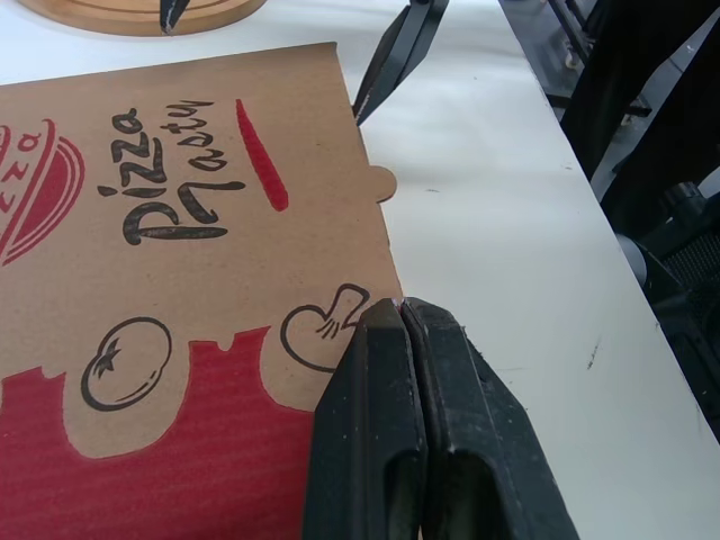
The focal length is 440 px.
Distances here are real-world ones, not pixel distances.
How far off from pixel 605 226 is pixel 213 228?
221mm

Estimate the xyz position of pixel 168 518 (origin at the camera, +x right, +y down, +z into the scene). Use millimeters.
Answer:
(-37, 47, 84)

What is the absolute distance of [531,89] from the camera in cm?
32.2

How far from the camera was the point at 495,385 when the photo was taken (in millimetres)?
67

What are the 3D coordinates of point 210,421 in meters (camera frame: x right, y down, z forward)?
(-0.032, 0.032, 0.095)

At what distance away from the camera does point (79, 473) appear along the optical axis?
0.091 meters

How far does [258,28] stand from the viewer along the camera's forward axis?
0.327 meters

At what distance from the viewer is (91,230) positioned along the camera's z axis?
128 mm

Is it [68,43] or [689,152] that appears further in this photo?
[689,152]

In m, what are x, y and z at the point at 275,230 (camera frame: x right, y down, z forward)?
(-0.024, -0.011, 0.123)

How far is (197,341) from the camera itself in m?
0.105

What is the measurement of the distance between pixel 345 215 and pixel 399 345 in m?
0.057

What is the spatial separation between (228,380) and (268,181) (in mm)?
62

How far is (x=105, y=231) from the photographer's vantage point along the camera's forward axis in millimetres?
128

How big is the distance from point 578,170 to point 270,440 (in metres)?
0.262

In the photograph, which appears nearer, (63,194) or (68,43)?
(63,194)

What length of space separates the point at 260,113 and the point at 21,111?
0.093 metres

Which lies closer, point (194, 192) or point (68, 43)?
point (194, 192)

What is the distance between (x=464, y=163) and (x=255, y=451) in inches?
8.41

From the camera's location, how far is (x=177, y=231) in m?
0.125

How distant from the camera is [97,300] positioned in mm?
114

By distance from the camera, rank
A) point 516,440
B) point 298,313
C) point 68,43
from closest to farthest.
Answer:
point 516,440 → point 298,313 → point 68,43

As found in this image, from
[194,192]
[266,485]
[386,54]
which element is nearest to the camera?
[266,485]
